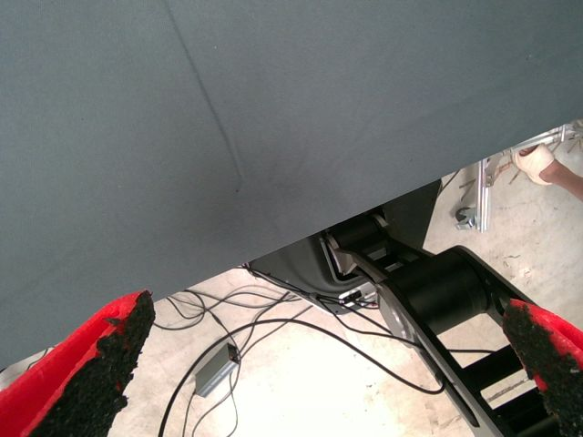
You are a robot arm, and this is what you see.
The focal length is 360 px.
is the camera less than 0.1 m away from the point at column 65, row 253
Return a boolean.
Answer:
False
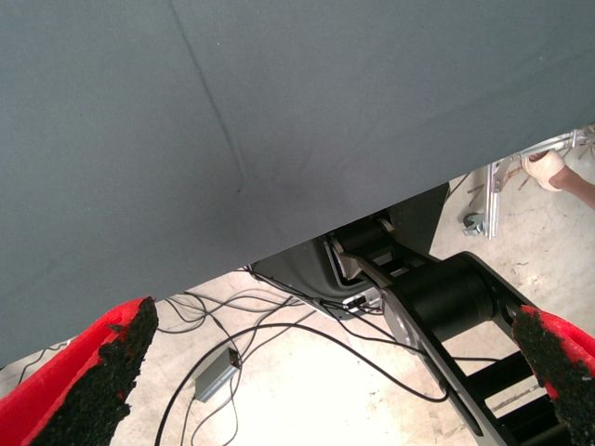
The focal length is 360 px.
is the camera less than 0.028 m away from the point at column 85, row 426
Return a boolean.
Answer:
False
